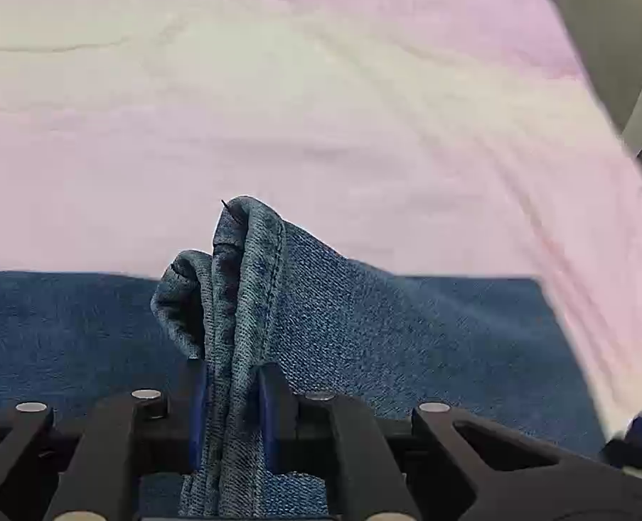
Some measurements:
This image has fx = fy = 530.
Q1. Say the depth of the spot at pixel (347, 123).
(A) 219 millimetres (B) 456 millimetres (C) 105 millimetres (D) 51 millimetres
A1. (B)

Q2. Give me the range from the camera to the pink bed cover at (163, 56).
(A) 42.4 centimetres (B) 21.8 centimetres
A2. (A)

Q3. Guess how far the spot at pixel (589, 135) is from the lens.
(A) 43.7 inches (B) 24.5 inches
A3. (B)

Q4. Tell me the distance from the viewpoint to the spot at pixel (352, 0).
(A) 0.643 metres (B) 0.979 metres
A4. (A)

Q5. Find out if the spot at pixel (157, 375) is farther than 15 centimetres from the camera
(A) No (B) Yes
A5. (B)

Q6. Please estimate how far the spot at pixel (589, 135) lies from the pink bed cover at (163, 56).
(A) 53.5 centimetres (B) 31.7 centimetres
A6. (A)

